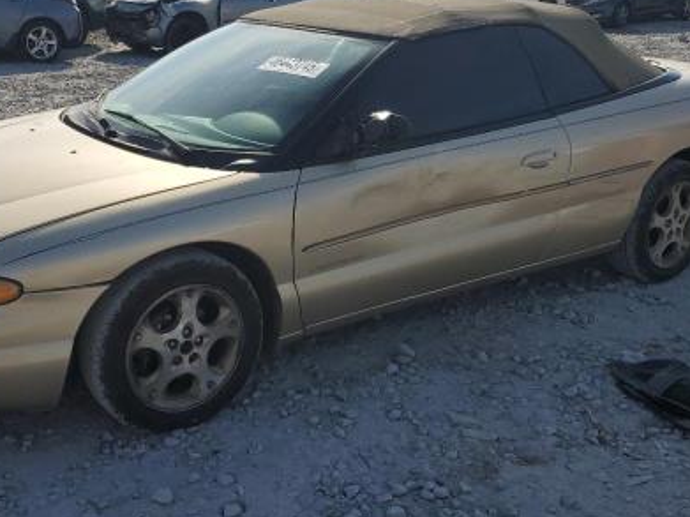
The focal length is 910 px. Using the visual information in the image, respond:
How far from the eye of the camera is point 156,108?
4020 mm

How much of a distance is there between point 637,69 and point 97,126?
281 cm

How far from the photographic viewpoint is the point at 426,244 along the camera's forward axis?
3.91 meters

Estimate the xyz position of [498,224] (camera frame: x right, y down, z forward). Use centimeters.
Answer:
(69, -15, 415)

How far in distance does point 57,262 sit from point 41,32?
34.2 feet

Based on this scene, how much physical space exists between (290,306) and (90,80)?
334 inches

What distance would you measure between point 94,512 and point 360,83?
1.96 meters

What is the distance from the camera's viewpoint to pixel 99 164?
351 centimetres

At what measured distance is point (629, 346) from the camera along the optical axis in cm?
433

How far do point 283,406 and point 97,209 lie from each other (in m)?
1.09

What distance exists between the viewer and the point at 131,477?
314cm

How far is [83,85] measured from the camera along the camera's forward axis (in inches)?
422

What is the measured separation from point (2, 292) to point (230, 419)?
103 centimetres

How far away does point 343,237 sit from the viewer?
11.9 ft

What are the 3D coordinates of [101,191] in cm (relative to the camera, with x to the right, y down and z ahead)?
(-88, -24, 326)

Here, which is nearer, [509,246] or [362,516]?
[362,516]

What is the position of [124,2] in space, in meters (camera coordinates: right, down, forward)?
(-3.32, -3.85, 13.39)

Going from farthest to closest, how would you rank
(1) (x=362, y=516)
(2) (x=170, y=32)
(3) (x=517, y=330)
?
(2) (x=170, y=32), (3) (x=517, y=330), (1) (x=362, y=516)

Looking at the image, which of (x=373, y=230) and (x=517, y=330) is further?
(x=517, y=330)

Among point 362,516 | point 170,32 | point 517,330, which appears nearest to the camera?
point 362,516

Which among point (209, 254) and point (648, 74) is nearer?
point (209, 254)

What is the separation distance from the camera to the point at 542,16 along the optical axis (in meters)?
4.55

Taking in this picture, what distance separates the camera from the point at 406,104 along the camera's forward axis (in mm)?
3889
